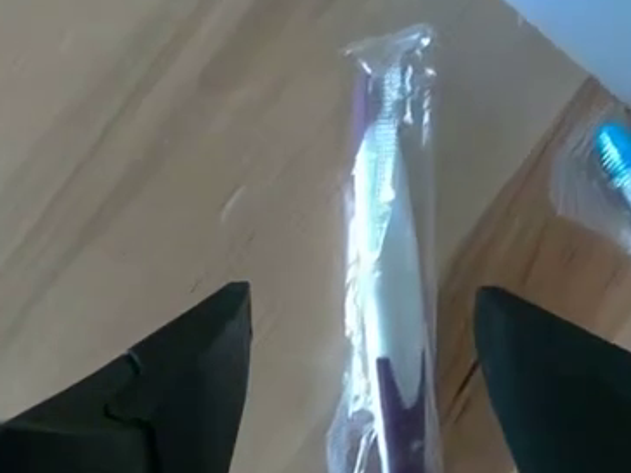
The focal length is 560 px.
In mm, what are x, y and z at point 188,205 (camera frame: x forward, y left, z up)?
(122, 28, 7)

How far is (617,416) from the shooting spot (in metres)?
0.064

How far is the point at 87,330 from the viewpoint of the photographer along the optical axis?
4.75 inches

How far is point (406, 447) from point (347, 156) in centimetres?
6.6

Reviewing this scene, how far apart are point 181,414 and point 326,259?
62 mm

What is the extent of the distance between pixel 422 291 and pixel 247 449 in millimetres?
52

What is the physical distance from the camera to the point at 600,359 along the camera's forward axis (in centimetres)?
7.4

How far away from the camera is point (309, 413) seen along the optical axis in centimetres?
12.6

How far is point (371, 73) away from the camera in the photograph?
125mm

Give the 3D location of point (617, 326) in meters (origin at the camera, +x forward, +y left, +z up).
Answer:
(0.132, -0.071, -0.021)

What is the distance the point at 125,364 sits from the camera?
0.237ft

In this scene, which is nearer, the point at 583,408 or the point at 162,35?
the point at 583,408

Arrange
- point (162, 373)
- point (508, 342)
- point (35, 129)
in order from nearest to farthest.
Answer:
1. point (162, 373)
2. point (508, 342)
3. point (35, 129)

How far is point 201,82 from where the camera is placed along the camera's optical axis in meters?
0.121

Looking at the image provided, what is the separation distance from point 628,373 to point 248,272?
3.00 inches

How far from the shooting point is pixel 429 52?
12.6 centimetres

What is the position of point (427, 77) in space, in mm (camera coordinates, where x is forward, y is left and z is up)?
(126, -25, 36)

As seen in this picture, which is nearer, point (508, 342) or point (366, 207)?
point (508, 342)

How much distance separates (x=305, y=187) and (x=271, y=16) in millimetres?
39

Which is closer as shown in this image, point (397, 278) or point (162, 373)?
point (162, 373)

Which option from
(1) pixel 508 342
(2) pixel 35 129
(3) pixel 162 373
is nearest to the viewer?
(3) pixel 162 373

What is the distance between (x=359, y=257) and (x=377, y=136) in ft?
0.090

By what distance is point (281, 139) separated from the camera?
123 millimetres
